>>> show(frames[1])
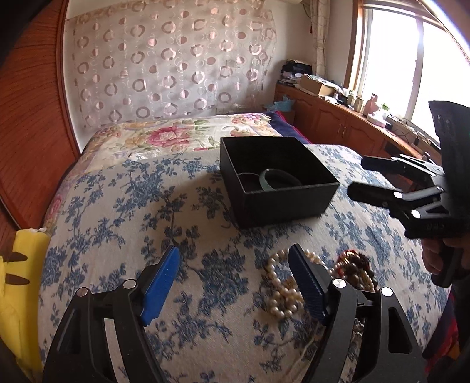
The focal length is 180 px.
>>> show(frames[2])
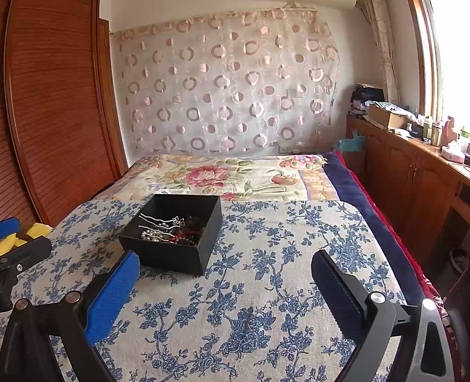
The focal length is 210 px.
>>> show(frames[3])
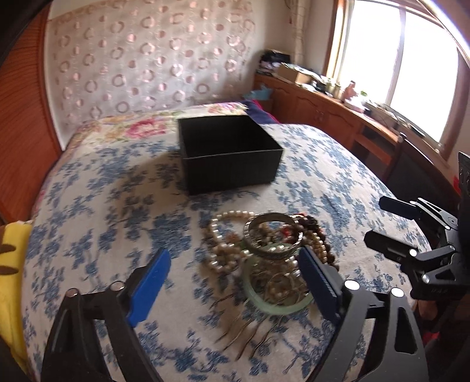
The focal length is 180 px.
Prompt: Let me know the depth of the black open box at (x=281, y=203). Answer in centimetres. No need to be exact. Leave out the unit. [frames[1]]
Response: 19

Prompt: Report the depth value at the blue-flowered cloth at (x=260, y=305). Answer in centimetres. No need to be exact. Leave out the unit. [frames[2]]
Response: 23

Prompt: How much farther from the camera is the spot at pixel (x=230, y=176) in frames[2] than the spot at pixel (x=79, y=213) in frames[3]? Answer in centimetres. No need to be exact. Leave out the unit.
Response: 108

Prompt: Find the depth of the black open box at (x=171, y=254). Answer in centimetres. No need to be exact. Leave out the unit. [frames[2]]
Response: 26

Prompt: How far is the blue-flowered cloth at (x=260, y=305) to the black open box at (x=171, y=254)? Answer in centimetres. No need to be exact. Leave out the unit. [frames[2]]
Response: 13

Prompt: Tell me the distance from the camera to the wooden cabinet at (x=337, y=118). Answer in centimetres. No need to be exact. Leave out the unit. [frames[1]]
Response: 126

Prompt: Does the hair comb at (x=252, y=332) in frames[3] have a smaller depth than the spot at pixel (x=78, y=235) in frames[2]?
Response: yes

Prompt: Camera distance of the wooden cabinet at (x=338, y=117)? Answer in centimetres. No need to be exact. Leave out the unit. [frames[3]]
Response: 115

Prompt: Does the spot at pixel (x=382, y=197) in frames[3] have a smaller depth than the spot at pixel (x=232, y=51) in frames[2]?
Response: yes

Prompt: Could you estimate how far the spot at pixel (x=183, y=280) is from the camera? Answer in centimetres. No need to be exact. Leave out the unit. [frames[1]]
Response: 16

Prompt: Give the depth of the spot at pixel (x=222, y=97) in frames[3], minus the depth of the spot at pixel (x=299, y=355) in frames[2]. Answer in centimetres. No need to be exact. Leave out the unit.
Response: 177

